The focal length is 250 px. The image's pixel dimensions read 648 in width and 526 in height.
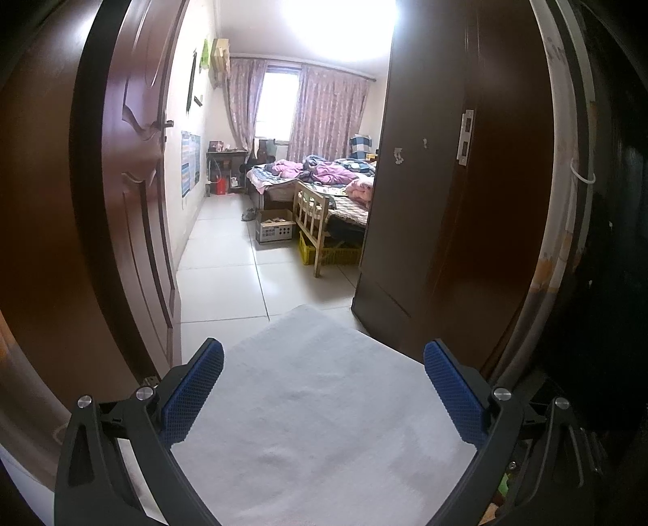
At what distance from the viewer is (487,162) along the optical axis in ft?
1.329

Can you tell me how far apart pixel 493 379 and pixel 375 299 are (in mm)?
736

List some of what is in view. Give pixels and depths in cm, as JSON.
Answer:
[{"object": "grey table", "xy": [324, 405], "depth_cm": 38.3}]

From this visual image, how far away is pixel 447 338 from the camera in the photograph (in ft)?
1.888

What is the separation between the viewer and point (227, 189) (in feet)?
12.551

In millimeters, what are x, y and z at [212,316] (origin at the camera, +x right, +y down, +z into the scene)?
(-598, 225, 1208)

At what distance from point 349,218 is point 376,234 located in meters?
0.486

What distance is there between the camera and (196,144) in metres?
2.348

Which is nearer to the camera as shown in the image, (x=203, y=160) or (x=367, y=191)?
(x=367, y=191)

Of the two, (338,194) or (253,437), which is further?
(338,194)

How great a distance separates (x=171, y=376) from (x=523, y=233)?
0.518m

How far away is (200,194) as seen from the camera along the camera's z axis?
2922mm

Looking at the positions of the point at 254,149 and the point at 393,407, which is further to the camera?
the point at 254,149

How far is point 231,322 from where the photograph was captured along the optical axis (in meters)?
1.190

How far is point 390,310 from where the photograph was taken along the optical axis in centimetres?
104.7

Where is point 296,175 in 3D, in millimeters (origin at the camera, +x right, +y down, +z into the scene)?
(-285, -940, 2262)

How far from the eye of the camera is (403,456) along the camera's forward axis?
0.982 ft

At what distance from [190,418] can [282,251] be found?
6.472 ft
